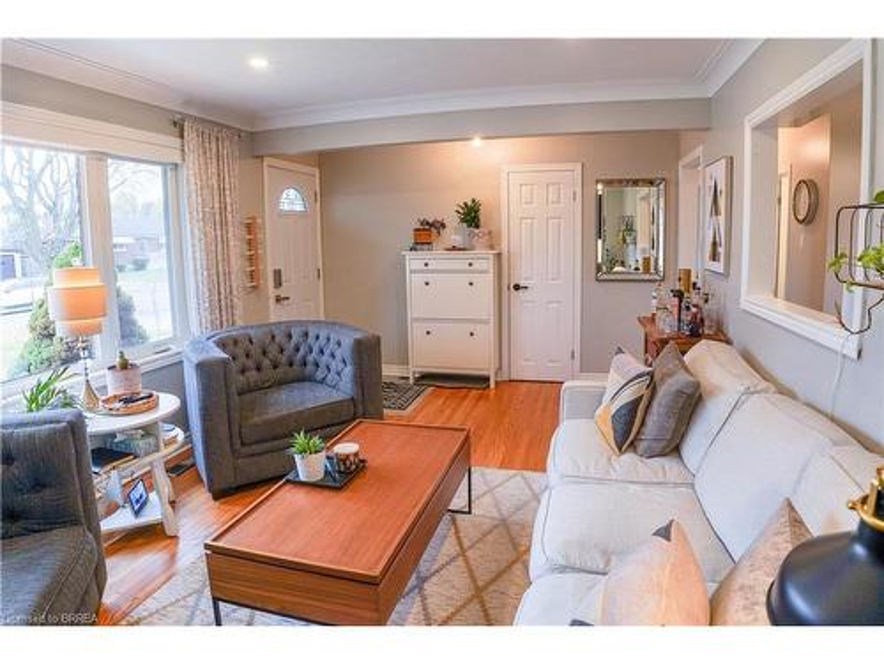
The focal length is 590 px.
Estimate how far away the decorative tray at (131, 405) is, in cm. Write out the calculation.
Edge pixels: (98, 408), (159, 400)
Physical size ≈ 30.3 cm
Apparent size = sqrt((159 - 98)^2 + (408 - 400)^2) = 62 px
Depth = focal length * physical size / apparent size = 590 * 30.3 / 62 = 288.3 cm
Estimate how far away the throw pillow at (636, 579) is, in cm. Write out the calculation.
Edge pixels: (570, 621), (710, 621)
Physical size ≈ 26.9 cm
Apparent size = 710 - 570 = 140 px
Depth = focal length * physical size / apparent size = 590 * 26.9 / 140 = 113.4 cm
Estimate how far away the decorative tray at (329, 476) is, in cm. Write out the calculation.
Edge pixels: (285, 478), (360, 474)
Physical size ≈ 30.9 cm
Apparent size = sqrt((360 - 285)^2 + (478 - 474)^2) = 75 px
Depth = focal length * physical size / apparent size = 590 * 30.9 / 75 = 243.1 cm
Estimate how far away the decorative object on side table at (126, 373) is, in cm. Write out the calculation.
Edge pixels: (122, 350), (122, 395)
Physical size ≈ 22.6 cm
Apparent size = 395 - 350 = 45 px
Depth = focal length * physical size / apparent size = 590 * 22.6 / 45 = 296.3 cm
